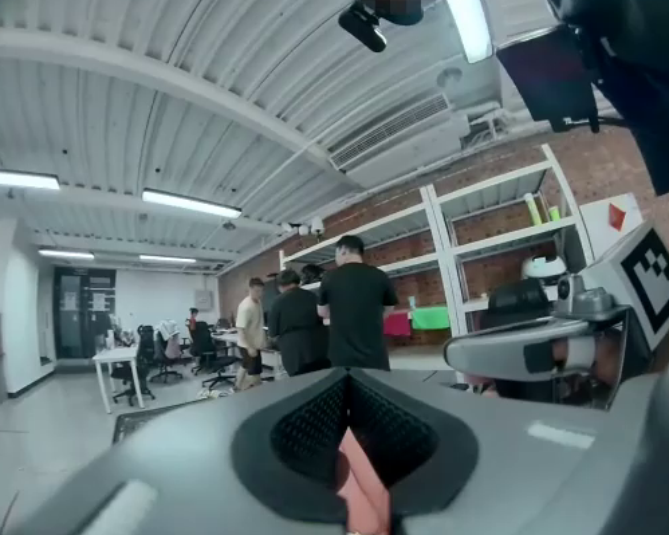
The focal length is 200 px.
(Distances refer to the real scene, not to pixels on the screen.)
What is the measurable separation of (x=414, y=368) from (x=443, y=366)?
249 millimetres

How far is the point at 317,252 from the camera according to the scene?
247.0cm

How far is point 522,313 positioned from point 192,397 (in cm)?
406.8

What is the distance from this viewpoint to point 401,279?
7.519ft

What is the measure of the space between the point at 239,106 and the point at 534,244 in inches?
112.08

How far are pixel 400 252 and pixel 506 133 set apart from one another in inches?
68.14

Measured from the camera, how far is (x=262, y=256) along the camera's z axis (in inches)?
169.88

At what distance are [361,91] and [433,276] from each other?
1.968 m

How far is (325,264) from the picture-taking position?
3.063m

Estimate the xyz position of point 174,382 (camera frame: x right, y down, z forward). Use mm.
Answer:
(-3057, 2164, 3009)

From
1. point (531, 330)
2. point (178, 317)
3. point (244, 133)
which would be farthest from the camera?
point (178, 317)

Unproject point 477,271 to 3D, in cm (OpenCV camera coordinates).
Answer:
(142.7, 3.7, 175.5)

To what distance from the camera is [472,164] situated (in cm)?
181.7

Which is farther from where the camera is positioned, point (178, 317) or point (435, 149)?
point (178, 317)

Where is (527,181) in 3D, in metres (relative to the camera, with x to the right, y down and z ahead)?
(1.509, -0.691, 1.144)

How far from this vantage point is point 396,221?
5.881 ft

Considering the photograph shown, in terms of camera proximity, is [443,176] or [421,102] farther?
[443,176]

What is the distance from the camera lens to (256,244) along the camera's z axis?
463.5cm

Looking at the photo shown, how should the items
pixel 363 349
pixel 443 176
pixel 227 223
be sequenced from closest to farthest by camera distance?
pixel 363 349, pixel 443 176, pixel 227 223

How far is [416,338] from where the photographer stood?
209.6cm

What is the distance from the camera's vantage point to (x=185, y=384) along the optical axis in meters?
3.013

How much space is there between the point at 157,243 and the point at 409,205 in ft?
16.314

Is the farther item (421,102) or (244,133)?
(244,133)
